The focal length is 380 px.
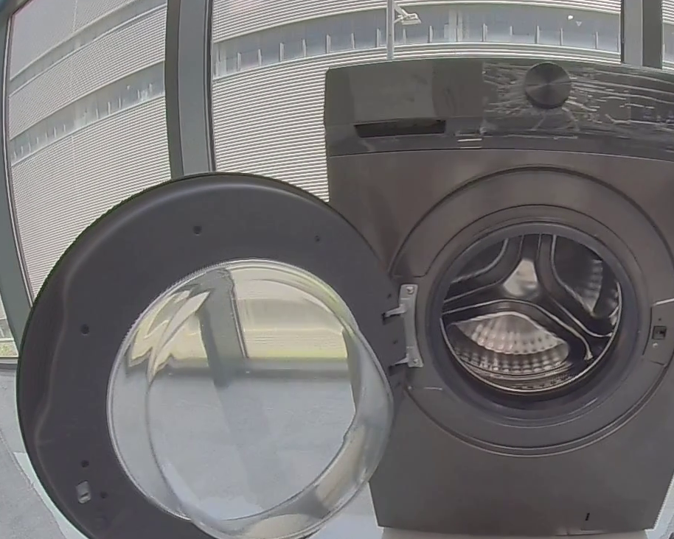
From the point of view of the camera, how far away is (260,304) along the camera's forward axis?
41.1cm

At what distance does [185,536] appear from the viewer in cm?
36.8

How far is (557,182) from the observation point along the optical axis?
0.44 metres

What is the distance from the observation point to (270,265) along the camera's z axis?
1.362ft

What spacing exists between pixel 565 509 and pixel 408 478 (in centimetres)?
30.9

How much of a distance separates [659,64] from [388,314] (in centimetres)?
109.0

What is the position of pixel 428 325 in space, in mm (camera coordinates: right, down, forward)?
(130, 80, 547)

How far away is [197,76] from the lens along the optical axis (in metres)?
1.40

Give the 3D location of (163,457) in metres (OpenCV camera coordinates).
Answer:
(-0.180, 0.170, 0.352)

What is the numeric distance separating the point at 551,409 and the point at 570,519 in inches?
10.47

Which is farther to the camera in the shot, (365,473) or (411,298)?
(411,298)

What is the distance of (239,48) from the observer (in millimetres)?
1390

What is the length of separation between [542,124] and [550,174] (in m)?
0.07

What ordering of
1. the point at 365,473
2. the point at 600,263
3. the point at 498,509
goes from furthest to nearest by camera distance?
the point at 498,509
the point at 600,263
the point at 365,473

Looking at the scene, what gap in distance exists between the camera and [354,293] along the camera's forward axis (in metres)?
0.47

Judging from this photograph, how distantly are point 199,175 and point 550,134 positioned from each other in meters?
0.40

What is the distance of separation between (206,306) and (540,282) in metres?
0.44

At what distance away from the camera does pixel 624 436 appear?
456 mm

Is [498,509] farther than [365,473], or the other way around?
[498,509]

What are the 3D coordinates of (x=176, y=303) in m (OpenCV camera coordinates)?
(-0.150, 0.027, 0.367)

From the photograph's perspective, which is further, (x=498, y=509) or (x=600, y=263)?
(x=498, y=509)

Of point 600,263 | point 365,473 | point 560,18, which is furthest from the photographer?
point 560,18

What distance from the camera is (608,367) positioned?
1.532 ft
